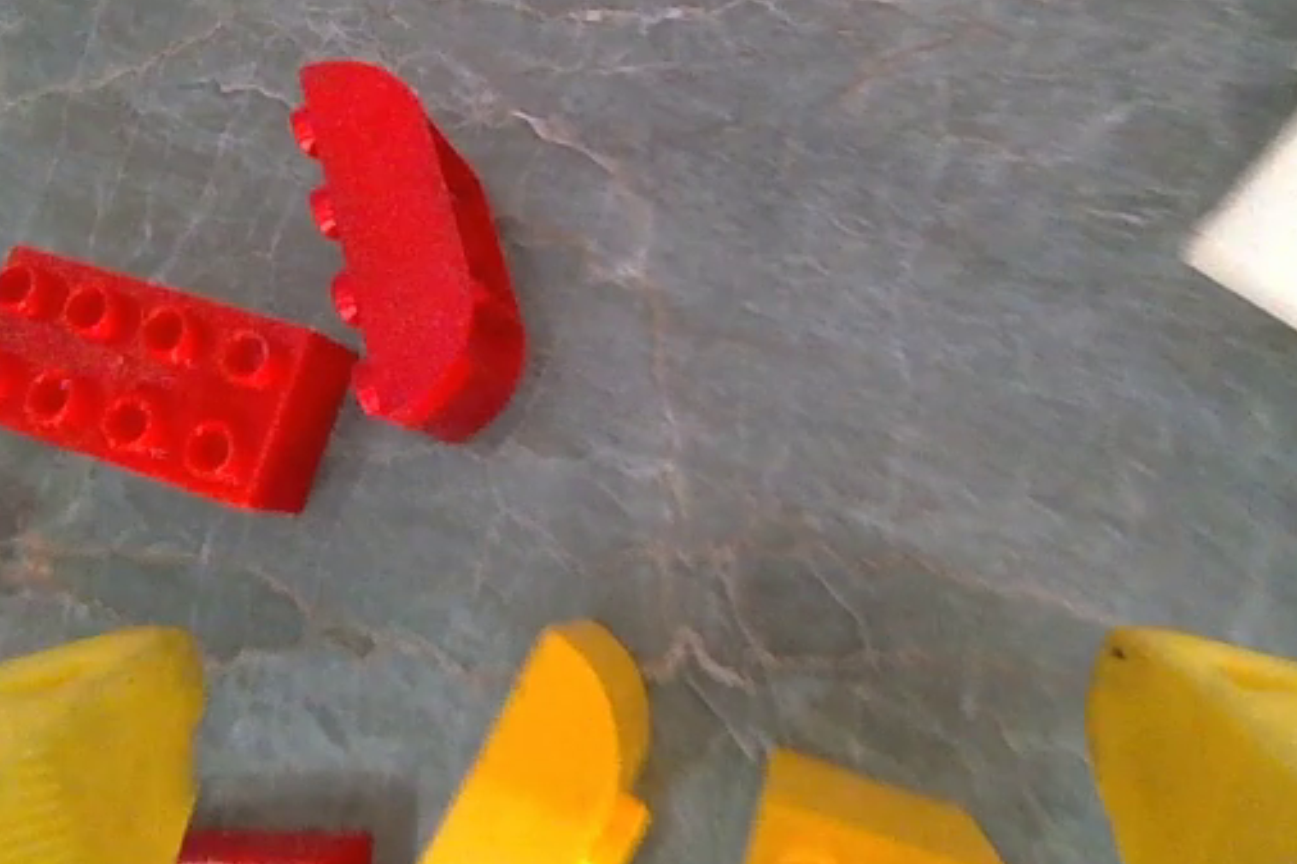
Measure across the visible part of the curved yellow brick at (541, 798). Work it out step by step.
Actual span ~ 2.4 cm
Endpoints: (477, 764), (633, 848)
Span in the image = sqrt((633 - 477)**2 + (848 - 764)**2) = 177 px
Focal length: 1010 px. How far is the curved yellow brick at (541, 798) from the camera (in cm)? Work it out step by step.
Depth = focal length * actual span / span in the image = 1010 * 2.4 / 177 = 13.7 cm
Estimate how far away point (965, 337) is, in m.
0.172
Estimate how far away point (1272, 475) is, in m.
0.160
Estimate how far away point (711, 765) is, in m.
0.161
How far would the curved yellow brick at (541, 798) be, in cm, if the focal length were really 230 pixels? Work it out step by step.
Depth = focal length * actual span / span in the image = 230 * 2.4 / 177 = 3.1 cm
